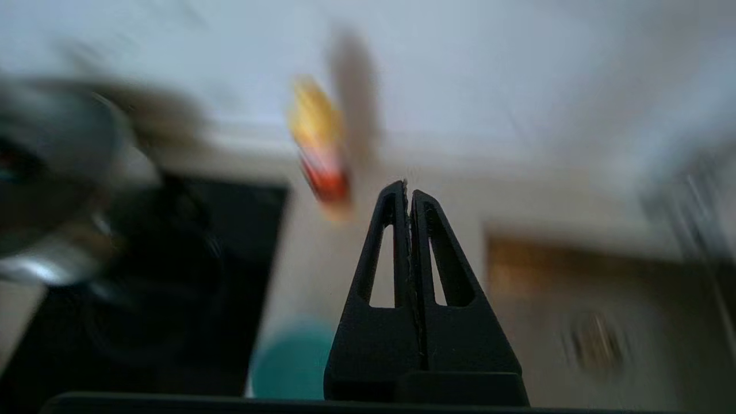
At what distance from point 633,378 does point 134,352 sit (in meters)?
0.745

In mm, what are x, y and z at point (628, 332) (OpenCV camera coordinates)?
(456, 209, 654)

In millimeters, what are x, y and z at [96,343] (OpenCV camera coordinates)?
(-321, 154, 439)

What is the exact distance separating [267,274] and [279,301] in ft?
0.127

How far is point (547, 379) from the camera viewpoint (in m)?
0.616

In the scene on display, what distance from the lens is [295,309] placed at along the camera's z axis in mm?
454

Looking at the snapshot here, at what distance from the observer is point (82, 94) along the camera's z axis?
0.455 m

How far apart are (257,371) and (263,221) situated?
7.60 inches

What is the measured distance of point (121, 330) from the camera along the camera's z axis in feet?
1.457

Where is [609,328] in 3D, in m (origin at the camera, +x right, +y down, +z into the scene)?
(0.424, 0.204, 0.657)

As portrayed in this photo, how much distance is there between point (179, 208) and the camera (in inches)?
20.43

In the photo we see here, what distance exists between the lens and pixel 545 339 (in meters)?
0.647

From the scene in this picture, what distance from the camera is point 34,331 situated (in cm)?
44.6

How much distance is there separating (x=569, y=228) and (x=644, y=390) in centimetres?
33.6

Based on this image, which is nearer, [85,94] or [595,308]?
[85,94]

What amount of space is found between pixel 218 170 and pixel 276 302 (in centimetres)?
21.9

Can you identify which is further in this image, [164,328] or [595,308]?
[595,308]

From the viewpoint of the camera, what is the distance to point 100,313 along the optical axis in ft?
1.490

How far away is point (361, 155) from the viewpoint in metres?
0.549

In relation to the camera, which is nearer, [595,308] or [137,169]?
[137,169]

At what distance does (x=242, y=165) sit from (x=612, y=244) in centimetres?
52.7
